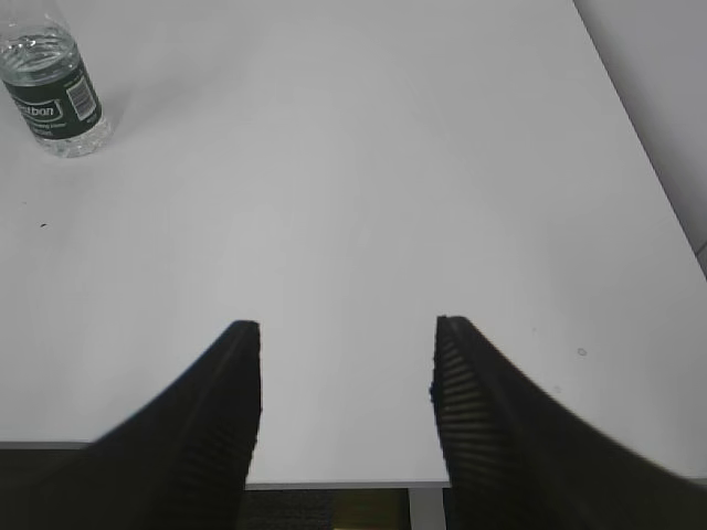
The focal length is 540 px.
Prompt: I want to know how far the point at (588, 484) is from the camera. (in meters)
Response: Roughly 0.063 m

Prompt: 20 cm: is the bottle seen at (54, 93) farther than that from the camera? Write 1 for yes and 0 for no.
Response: 1

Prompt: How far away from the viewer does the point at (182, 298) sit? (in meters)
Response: Roughly 0.404 m

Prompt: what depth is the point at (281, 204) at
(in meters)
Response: Roughly 0.466 m

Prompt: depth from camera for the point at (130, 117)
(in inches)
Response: Roughly 20.1 in

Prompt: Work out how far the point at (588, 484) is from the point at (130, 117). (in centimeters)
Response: Roughly 52.7 cm

